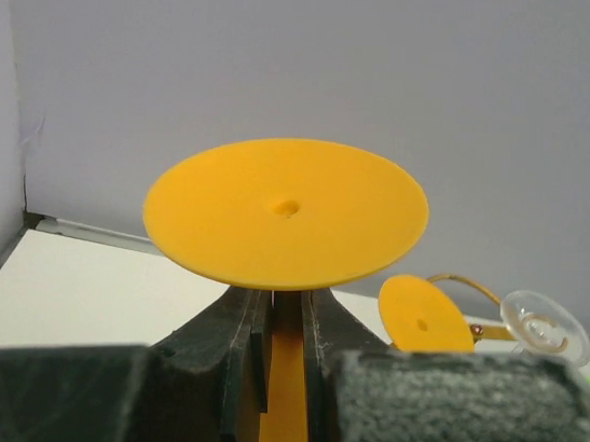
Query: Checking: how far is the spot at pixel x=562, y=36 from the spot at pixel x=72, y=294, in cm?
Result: 72.3
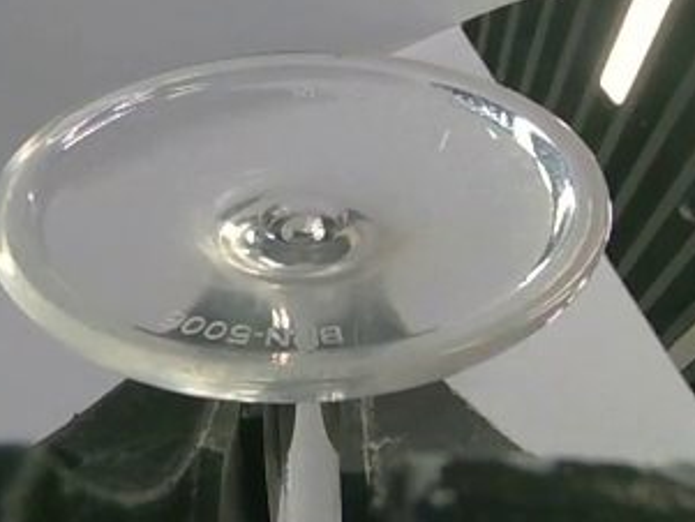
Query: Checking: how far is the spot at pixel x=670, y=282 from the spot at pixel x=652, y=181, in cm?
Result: 44.9
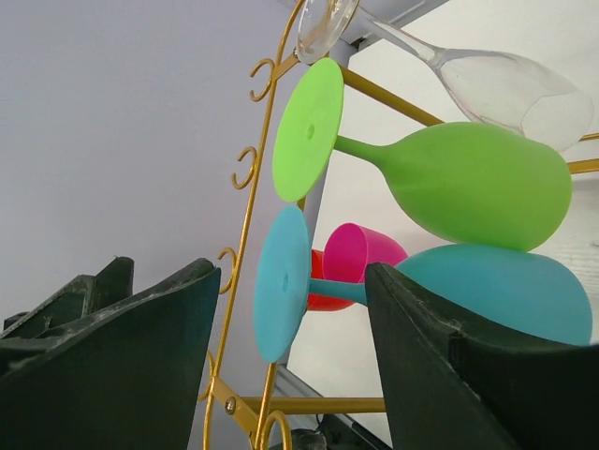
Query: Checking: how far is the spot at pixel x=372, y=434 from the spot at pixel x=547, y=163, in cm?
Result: 47.4
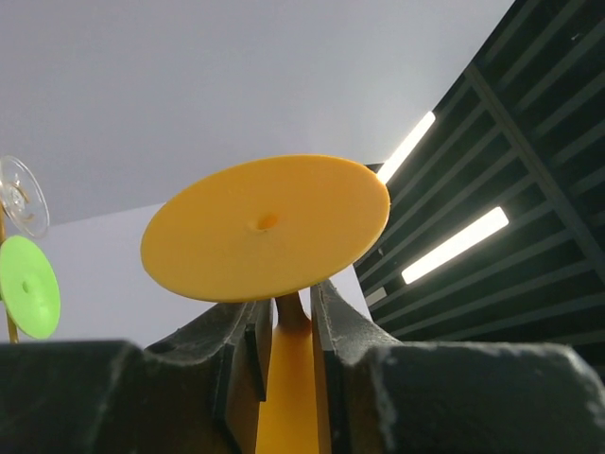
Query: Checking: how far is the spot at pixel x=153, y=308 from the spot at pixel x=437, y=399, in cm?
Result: 99.3
